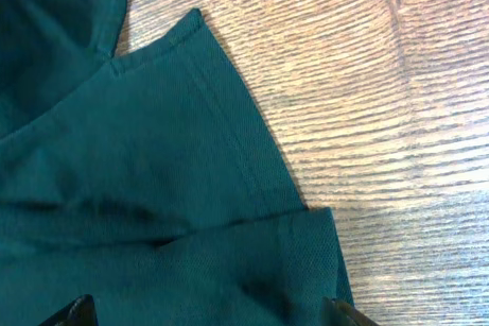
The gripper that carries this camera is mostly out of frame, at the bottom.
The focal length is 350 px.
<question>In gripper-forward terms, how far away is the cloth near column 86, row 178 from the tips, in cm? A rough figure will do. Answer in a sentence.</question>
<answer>Depth-wise, along the approach, the cloth near column 86, row 178 lies in front of the fingers by 9 cm.</answer>
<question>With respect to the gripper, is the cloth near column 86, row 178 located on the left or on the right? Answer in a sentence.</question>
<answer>Horizontally, the cloth near column 86, row 178 is offset from the gripper to the left.</answer>
